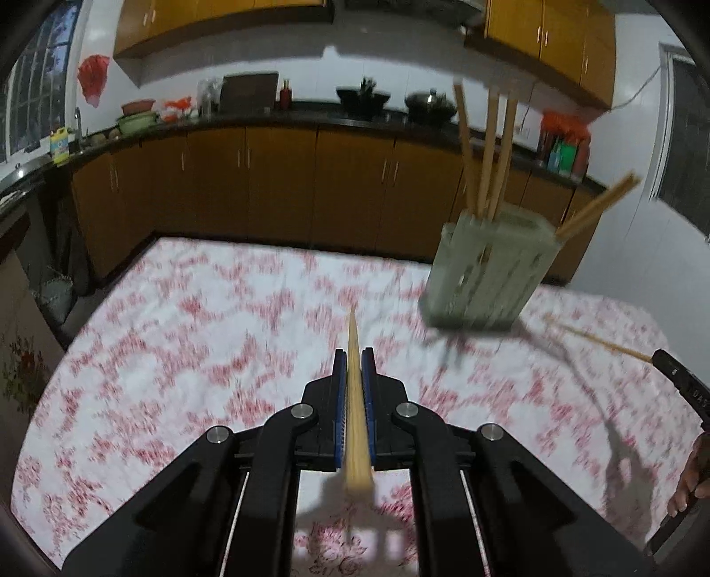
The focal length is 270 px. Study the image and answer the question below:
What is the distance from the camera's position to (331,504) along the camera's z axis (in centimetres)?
15.5

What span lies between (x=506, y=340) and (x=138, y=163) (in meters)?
1.96

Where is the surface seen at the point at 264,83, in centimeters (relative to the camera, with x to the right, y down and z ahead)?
(-61.0, -139.6, 140.6)

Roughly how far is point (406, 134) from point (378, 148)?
0.525 ft

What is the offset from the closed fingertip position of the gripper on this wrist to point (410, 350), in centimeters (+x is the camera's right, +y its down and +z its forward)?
(6.1, 3.3, 15.8)

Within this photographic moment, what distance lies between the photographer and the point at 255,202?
55.75 inches

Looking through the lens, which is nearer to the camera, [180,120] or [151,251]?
[151,251]

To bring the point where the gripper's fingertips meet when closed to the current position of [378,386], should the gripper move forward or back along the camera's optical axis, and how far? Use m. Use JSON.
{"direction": "back", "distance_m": 0.042}

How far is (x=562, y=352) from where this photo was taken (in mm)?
305

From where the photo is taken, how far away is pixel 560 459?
179mm

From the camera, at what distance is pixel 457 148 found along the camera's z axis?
3.943ft

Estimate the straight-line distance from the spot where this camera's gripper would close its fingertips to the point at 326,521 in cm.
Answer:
13.5

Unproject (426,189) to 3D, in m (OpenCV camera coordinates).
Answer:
(0.383, -0.524, 1.352)

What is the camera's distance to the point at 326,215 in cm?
146.6

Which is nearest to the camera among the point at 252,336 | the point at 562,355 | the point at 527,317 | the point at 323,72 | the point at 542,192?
the point at 252,336

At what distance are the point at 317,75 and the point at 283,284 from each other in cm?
178.3

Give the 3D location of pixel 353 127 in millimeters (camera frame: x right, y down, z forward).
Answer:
(-4, -783, 1171)

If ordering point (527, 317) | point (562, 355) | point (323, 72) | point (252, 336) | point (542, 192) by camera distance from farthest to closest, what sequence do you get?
1. point (323, 72)
2. point (542, 192)
3. point (527, 317)
4. point (562, 355)
5. point (252, 336)

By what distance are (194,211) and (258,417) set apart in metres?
1.64

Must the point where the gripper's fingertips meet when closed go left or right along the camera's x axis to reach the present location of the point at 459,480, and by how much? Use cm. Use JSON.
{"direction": "right", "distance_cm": 2.4}

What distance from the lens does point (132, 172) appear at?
1.15 m

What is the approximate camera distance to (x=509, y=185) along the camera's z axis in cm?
129.1

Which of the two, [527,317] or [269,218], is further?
[269,218]

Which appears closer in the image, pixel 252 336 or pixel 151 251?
pixel 252 336

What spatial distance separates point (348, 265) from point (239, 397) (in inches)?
9.59

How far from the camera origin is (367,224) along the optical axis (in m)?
1.50

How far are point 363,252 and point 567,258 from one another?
59.23 inches
